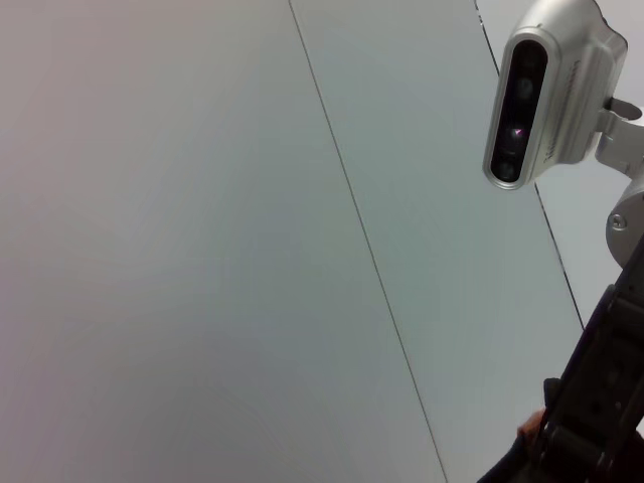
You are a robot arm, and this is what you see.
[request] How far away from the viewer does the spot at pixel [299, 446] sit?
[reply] It's about 20.0 inches away.
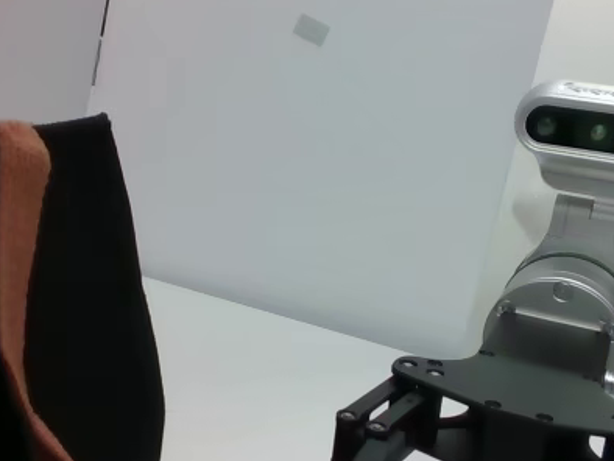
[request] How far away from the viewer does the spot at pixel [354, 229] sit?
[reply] It's about 35.7 inches away.
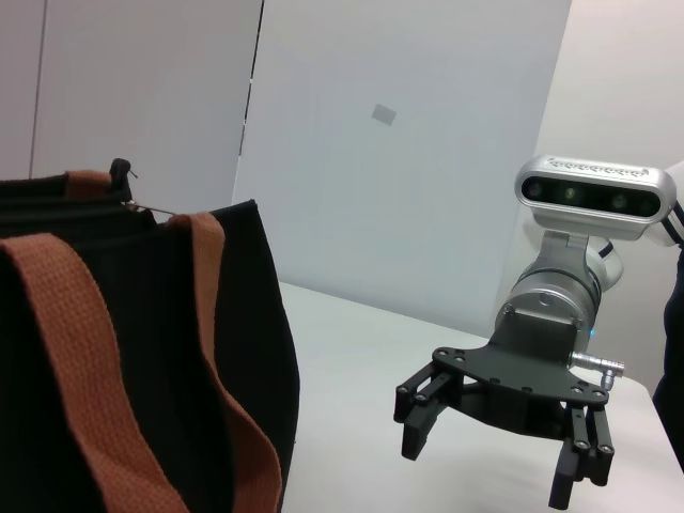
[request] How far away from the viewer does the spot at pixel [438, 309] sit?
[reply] It's about 37.1 inches away.
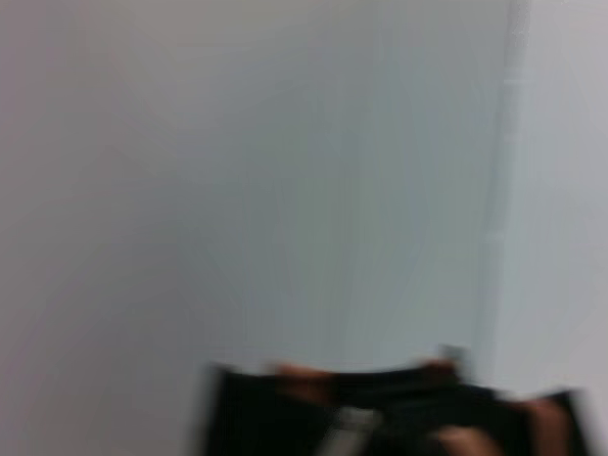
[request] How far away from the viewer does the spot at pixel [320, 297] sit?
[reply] It's about 27.4 inches away.
